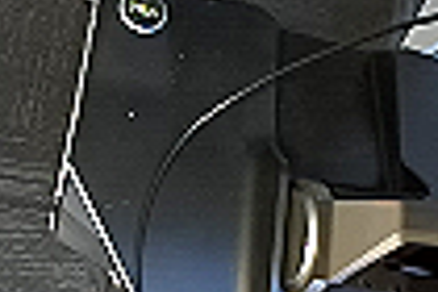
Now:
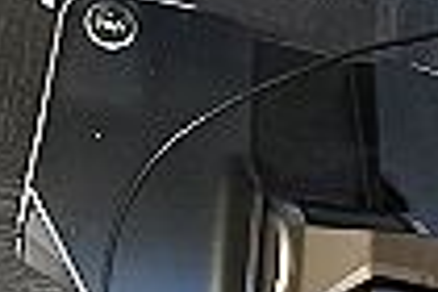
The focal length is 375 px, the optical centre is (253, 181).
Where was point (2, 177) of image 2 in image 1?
[31, 161]
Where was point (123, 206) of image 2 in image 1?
[155, 183]
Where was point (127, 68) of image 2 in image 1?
[157, 52]
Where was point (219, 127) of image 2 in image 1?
[244, 110]
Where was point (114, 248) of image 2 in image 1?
[148, 219]
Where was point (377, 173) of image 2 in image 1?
[398, 160]
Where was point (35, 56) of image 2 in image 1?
[62, 44]
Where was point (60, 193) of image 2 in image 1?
[96, 169]
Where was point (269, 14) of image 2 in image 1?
[287, 7]
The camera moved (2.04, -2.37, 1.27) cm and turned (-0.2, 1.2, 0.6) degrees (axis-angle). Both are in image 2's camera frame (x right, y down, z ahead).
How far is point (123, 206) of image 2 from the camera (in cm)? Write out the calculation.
In image 1: (155, 183)
Lens distortion: small
With the camera's turn undone = (155, 183) rotated by (0.2, -1.2, -0.6) degrees = (147, 183)
Parallax in x = 147 - 123 = 24 px
Pixels from centre = 147 - 253 = -106 px
Depth = (focal length * move right - pixels from centre * move ahead) / parallax = (375 * 2.04 - (-106) * 1.27) / 24 = (765 - (-134.62)) / 24 = 899.62 / 24 = 37.5 cm
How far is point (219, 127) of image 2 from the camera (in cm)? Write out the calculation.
In image 1: (244, 110)
Lens distortion: small
With the camera's turn undone = (244, 110) rotated by (0.2, -1.2, -0.6) degrees = (235, 109)
Parallax in y = 109 - 127 = -18 px
Pixels from centre = 109 - 181 = -72 px
Depth = (focal length * move down - pixels from centre * move ahead) / parallax = (375 * (-2.37) - (-72) * 1.27) / (-18) = (-888.75 - (-91.44)) / (-18) = -797.31 / (-18) = 44.3 cm
